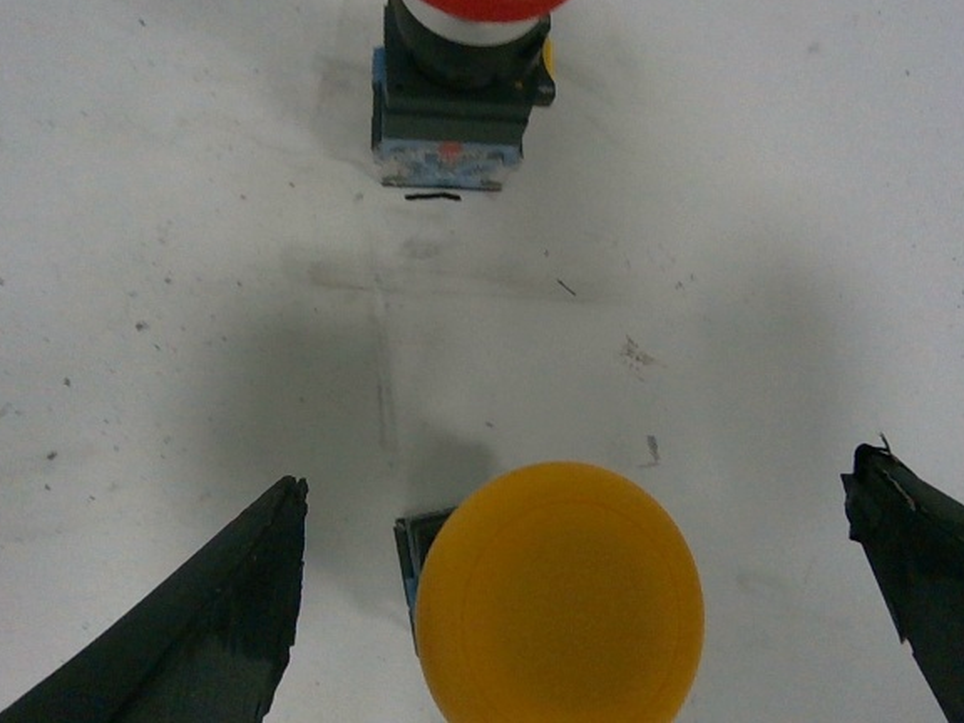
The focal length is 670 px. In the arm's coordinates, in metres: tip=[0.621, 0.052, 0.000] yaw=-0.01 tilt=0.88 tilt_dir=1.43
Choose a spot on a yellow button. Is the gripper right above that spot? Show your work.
Yellow button: at (559, 594)
Going straight down, the gripper lands at: (550, 478)
Gap right in the picture ~ -0.002 m
Gap up in the picture ~ -0.016 m
Picture right, in the arm's axes = (cos(yaw), sin(yaw)) = (cos(-0.01), sin(-0.01)) = (1.000, -0.010)
Picture up, in the arm's axes = (-sin(yaw), cos(yaw)) = (0.010, 1.000)
Move = gap right * picture right + gap up * picture up = -0.002 * (1.000, -0.010) + (-0.016) * (0.010, 1.000) = (-0.002, -0.016) m
Goal = tip + move = (0.621, 0.052) + (-0.002, -0.016) = (0.619, 0.036) m
Length of the move = sqrt((-0.002)**2 + (-0.016)**2) = 0.016 m
Lined up (within 0.02 m)? 0.016 < 0.02, so yes
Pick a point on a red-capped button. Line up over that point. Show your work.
Red-capped button: at (471, 39)
Going straight down, the gripper lands at: (550, 478)
Gap right in the picture ~ -0.014 m
Gap up in the picture ~ 0.082 m
Picture right, in the arm's axes = (cos(yaw), sin(yaw)) = (cos(-0.01), sin(-0.01)) = (1.000, -0.010)
Picture up, in the arm's axes = (-sin(yaw), cos(yaw)) = (0.010, 1.000)
Move = gap right * picture right + gap up * picture up = -0.014 * (1.000, -0.010) + 0.082 * (0.010, 1.000) = (-0.013, 0.082) m
Goal = tip + move = (0.621, 0.052) + (-0.013, 0.082) = (0.608, 0.134) m
Length of the move = sqrt((-0.013)**2 + 0.082**2) = 0.083 m
Already lined up (within 0.02 m)? 0.083 >= 0.02, so no
